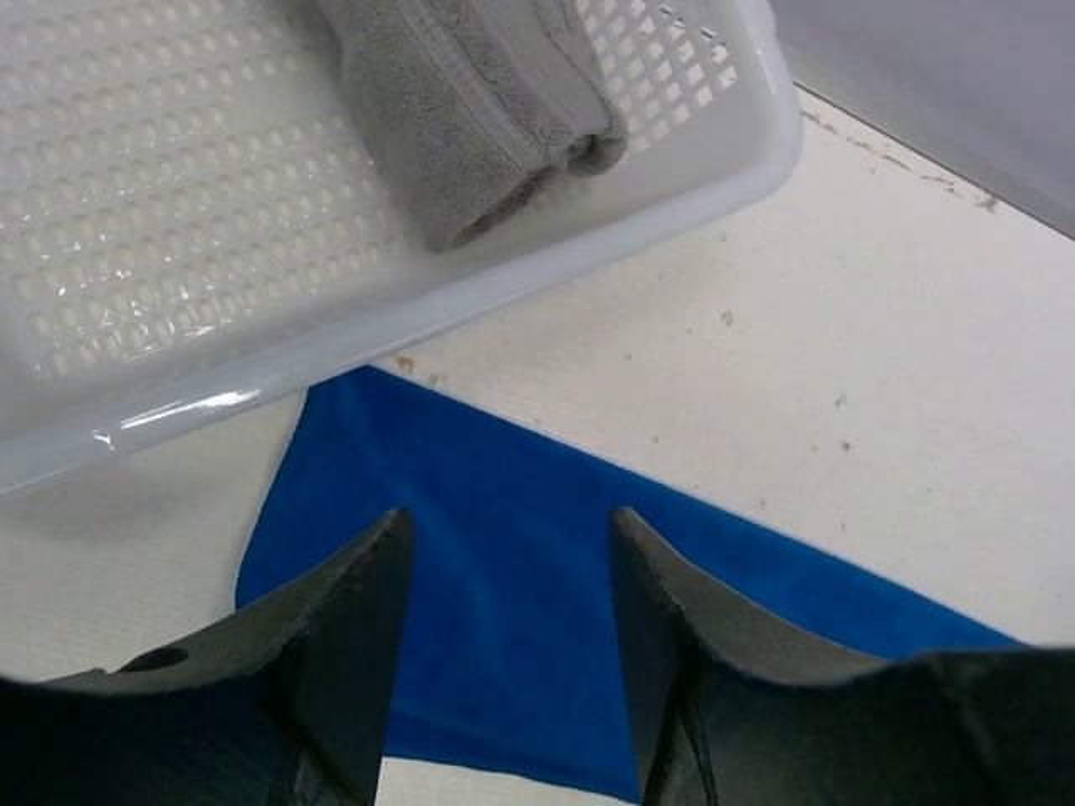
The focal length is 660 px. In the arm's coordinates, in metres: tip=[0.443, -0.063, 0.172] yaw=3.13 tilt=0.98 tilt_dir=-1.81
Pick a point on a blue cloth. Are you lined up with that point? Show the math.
Blue cloth: at (509, 664)
Spot straight below the gripper: (414, 496)
Offset right in the image: about 0.046 m
Offset up in the image: about -0.078 m
Image right, in the arm's axes = (cos(yaw), sin(yaw)) = (cos(3.13), sin(3.13)) = (-1.000, 0.012)
Image up, in the arm's axes = (-sin(yaw), cos(yaw)) = (-0.012, -1.000)
Move = offset right * image right + offset up * image up = 0.046 * (-1.000, 0.012) + (-0.078) * (-0.012, -1.000) = (-0.045, 0.079) m
Target = tip + move = (0.443, -0.063) + (-0.045, 0.079) = (0.398, 0.016) m
Length of the move = sqrt((-0.045)^2 + 0.079^2) = 0.091 m
Lined up (within 0.02 m)? 0.091 >= 0.02, so no
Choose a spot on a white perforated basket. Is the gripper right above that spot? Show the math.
White perforated basket: at (210, 256)
Spot straight below the gripper: (414, 496)
Offset right in the image: about -0.089 m
Offset up in the image: about 0.102 m
Image right, in the arm's axes = (cos(yaw), sin(yaw)) = (cos(3.13), sin(3.13)) = (-1.000, 0.012)
Image up, in the arm's axes = (-sin(yaw), cos(yaw)) = (-0.012, -1.000)
Move = offset right * image right + offset up * image up = -0.089 * (-1.000, 0.012) + 0.102 * (-0.012, -1.000) = (0.088, -0.103) m
Target = tip + move = (0.443, -0.063) + (0.088, -0.103) = (0.531, -0.166) m
Length of the move = sqrt(0.088^2 + (-0.103)^2) = 0.135 m
Lined up (within 0.02 m)? 0.135 >= 0.02, so no
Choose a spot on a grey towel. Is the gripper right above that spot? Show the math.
Grey towel: at (479, 99)
Spot straight below the gripper: (414, 496)
Offset right in the image: about 0.005 m
Offset up in the image: about 0.137 m
Image right, in the arm's axes = (cos(yaw), sin(yaw)) = (cos(3.13), sin(3.13)) = (-1.000, 0.012)
Image up, in the arm's axes = (-sin(yaw), cos(yaw)) = (-0.012, -1.000)
Move = offset right * image right + offset up * image up = 0.005 * (-1.000, 0.012) + 0.137 * (-0.012, -1.000) = (-0.007, -0.137) m
Target = tip + move = (0.443, -0.063) + (-0.007, -0.137) = (0.436, -0.200) m
Length of the move = sqrt((-0.007)^2 + (-0.137)^2) = 0.137 m
Lined up (within 0.02 m)? 0.137 >= 0.02, so no
